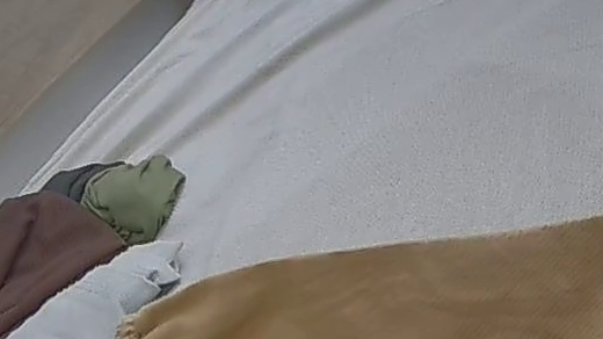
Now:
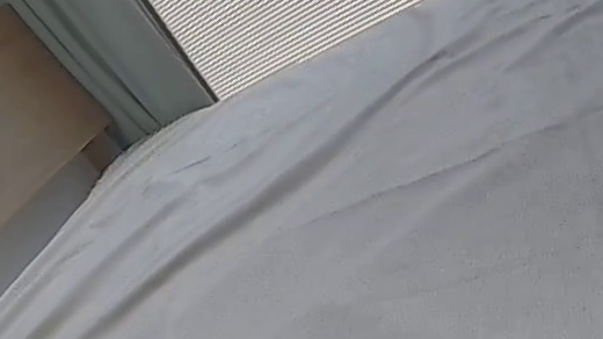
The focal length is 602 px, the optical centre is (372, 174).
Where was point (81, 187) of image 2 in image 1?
[176, 7]
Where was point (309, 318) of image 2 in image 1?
[456, 79]
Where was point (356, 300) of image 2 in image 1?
[510, 59]
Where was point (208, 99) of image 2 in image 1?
out of view
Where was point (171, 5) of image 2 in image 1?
out of view
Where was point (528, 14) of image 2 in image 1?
out of view
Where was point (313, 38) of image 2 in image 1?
out of view
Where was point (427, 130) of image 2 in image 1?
out of view
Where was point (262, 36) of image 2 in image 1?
out of view
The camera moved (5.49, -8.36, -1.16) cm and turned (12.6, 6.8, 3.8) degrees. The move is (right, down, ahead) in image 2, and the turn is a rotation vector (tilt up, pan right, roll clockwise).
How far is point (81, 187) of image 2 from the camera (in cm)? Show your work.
Same point in image 1: (176, 7)
Lens distortion: too large to triangulate
Depth: about 132.4 cm
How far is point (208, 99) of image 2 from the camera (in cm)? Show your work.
Same point in image 1: out of view, so can't triangulate
Depth: about 138.1 cm
